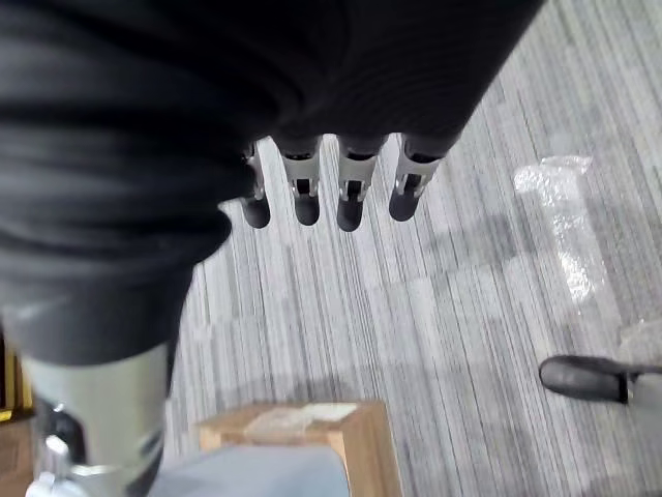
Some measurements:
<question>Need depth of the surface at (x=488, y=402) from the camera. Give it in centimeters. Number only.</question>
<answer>64.5</answer>
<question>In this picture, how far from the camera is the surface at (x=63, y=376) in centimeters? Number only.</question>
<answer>7.0</answer>
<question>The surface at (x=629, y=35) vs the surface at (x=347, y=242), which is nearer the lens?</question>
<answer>surface at (x=629, y=35)</answer>
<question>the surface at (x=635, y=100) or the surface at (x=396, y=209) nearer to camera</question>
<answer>surface at (x=396, y=209)</answer>
